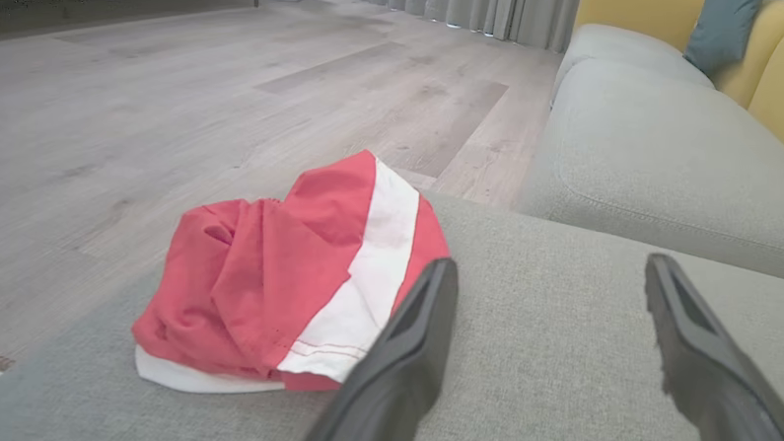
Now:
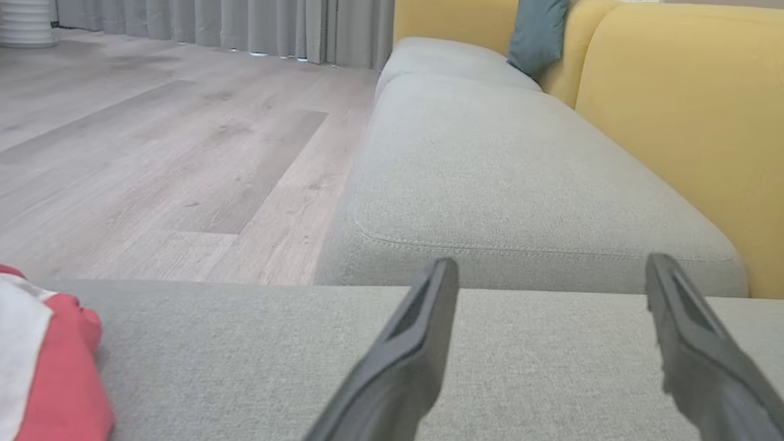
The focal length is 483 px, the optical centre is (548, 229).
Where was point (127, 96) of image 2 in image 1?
[354, 50]
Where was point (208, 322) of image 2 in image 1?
[487, 223]
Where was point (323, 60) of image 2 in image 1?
[507, 37]
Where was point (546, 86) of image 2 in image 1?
[720, 84]
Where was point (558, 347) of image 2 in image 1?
[740, 299]
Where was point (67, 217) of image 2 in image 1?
[314, 141]
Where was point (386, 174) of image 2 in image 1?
[585, 144]
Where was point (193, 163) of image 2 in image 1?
[403, 113]
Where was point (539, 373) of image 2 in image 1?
[727, 312]
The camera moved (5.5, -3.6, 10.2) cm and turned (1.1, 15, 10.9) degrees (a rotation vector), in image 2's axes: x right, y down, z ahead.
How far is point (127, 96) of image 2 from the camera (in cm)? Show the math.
Same point in image 1: (354, 50)
Lens distortion: too large to triangulate
Depth by eye: about 184.6 cm
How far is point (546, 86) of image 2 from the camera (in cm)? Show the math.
Same point in image 1: (720, 84)
Lens distortion: small
Corrected for the turn = (720, 84) rotated by (-1.1, -15, -10.9) degrees = (560, 84)
Shift in x = 560 - 546 = 14 px
Pixels from centre = 560 - 548 = 12 px
Depth = (focal length * move right - pixels from centre * move ahead) / shift = (483 * 5.5 - 12 * 10.2) / 14 = (2656.5 - 122.4) / 14 = 2534.1 / 14 = 181.0 cm
